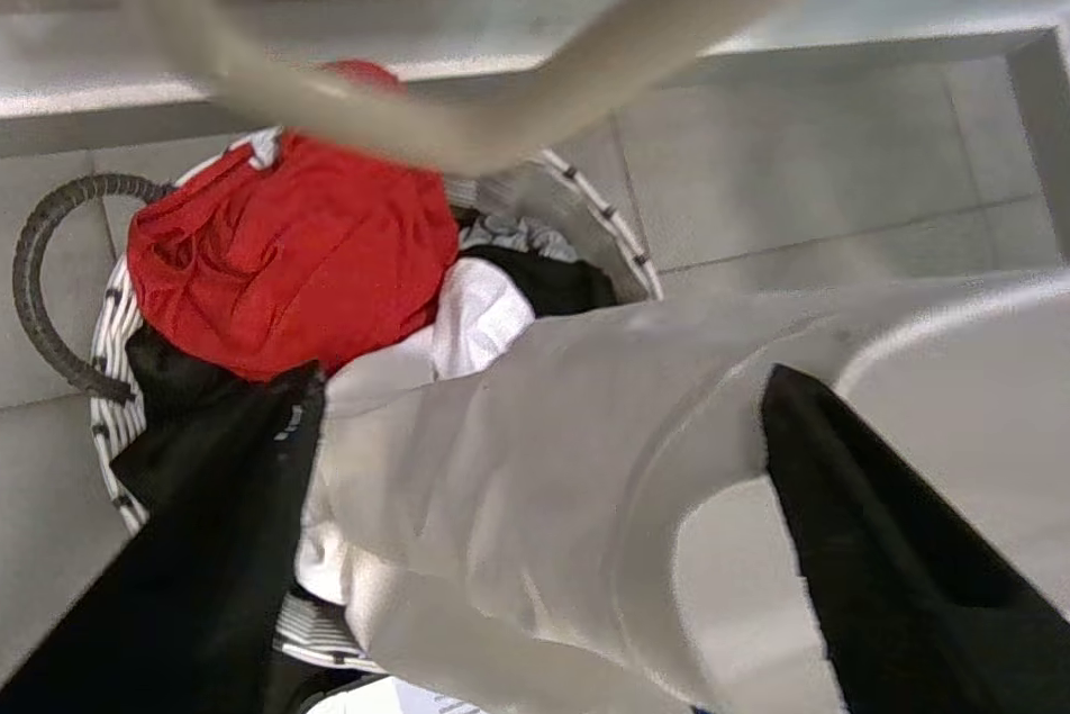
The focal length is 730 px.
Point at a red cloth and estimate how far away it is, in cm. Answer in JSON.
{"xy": [292, 256], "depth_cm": 42.3}
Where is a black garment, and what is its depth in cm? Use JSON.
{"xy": [567, 288], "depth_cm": 51.6}
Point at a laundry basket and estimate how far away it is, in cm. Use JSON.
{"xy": [542, 189], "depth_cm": 51.8}
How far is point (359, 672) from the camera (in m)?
0.522
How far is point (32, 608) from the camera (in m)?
0.656
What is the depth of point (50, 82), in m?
0.629
